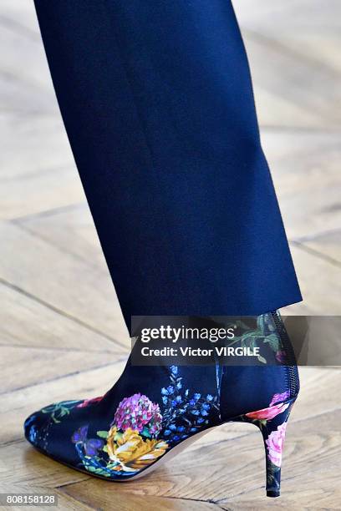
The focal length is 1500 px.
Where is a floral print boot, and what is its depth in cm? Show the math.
Location: (172, 411)
Opposite edges: (34, 446), (297, 378)
Apparent span = √((297 - 34)² + (446 - 378)²) = 272 px
True span ≈ 23.0 cm
Distance from the camera = focal length · true span / apparent span = 1500 · 23.0 / 272 = 126.8 cm
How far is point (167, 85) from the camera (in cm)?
116.7
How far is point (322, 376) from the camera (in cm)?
149.9
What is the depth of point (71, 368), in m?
1.505
